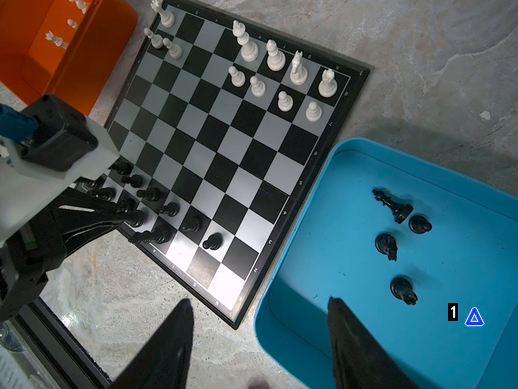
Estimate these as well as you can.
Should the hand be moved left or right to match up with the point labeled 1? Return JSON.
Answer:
{"answer": "right"}
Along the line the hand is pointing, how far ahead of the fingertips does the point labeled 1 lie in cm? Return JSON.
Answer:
{"answer_cm": 6.5}
